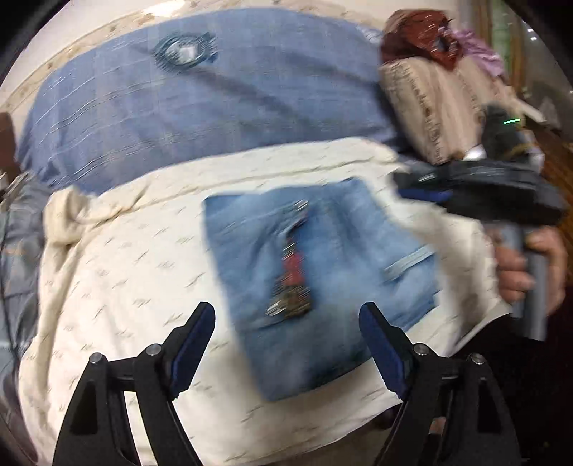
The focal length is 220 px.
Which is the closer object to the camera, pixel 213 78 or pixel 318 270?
pixel 318 270

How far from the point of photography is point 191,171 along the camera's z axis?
0.415 metres

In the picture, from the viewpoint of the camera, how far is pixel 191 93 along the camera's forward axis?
1.235ft

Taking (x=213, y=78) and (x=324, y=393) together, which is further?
(x=213, y=78)

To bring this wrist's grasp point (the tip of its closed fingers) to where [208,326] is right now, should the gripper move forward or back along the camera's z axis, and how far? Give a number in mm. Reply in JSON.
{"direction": "back", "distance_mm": 31}

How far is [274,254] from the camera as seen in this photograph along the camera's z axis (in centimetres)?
19.6

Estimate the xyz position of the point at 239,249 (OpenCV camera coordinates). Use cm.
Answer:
(-4.3, 0.3, 20.7)

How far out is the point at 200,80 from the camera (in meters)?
0.370

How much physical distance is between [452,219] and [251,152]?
44.9 cm

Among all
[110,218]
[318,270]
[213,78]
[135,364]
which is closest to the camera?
[135,364]

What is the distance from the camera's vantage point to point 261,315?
16.9 centimetres

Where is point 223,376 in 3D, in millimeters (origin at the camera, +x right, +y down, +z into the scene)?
(-57, 120, 171)

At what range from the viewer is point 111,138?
34.1 cm

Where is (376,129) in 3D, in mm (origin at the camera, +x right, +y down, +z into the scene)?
(272, -349, 552)

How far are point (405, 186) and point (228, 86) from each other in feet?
1.482

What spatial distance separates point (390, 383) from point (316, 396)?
131mm

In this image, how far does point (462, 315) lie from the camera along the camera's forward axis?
20.7cm

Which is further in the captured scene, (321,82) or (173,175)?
(321,82)

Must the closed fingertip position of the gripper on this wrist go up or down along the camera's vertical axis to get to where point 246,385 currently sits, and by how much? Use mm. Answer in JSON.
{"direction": "down", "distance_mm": 90}

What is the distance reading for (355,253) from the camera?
0.207m

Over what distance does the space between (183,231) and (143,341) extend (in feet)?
0.553

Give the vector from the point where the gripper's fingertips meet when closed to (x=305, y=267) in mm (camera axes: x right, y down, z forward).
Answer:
(17, -16, 56)

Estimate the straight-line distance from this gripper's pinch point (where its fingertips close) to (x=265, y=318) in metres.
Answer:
0.046

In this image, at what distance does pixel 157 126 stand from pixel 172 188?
0.557 ft

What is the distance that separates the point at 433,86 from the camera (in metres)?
0.351

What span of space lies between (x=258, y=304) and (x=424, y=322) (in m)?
0.187

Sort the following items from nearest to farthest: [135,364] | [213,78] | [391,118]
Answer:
[135,364]
[213,78]
[391,118]
